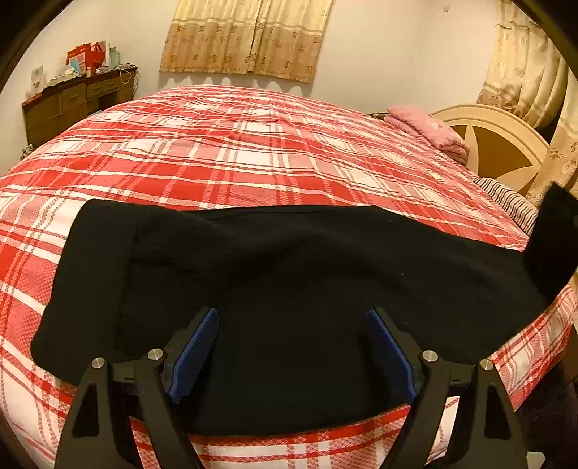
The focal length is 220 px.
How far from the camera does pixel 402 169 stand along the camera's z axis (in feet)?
1.344

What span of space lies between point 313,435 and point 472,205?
2.030 feet

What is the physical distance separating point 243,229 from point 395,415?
0.162 metres

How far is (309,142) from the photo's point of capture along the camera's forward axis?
0.365 metres

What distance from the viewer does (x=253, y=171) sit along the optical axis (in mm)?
239

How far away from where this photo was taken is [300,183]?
237mm

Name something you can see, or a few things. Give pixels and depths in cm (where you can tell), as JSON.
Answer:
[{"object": "cluttered wooden dresser", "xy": [76, 101]}, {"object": "folded pink blanket", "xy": [430, 130], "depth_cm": 99.5}, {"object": "cream headboard", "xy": [506, 144]}]

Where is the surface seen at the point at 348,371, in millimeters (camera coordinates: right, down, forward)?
(30, 64, 101)

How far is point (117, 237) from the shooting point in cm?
10.2

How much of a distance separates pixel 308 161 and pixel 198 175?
15.4cm

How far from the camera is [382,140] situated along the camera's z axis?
0.595 m

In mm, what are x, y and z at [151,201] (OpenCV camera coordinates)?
(-119, -41, 161)

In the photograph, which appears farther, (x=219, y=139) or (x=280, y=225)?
(x=219, y=139)

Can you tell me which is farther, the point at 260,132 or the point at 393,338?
the point at 260,132

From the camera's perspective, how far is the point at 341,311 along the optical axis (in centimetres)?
12.5

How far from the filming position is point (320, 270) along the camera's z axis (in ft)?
0.452

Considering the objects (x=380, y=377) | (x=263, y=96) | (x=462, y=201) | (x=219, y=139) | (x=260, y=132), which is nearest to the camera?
(x=380, y=377)

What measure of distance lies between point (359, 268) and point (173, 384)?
0.416 ft
